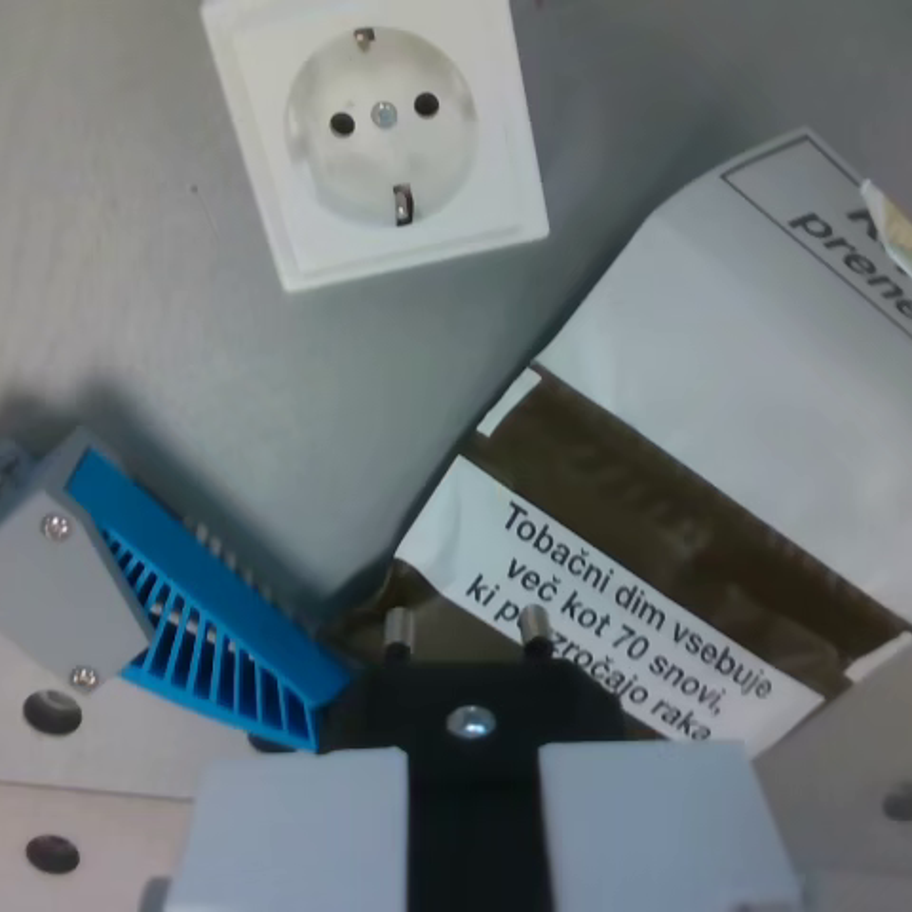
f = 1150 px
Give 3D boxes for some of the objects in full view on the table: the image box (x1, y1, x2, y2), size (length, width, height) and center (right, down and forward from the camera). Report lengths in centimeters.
- blue gray plastic part: [66, 450, 350, 749]; [10.1, 3.4, 3.4]; [-7.6, 4.4, 32.9] cm

